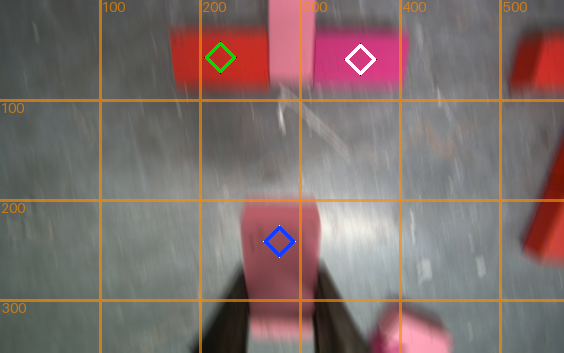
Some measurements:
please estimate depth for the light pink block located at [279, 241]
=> about 7 cm
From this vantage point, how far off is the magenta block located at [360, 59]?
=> about 13 cm
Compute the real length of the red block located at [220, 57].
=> about 6 cm
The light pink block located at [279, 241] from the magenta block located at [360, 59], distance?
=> about 12 cm
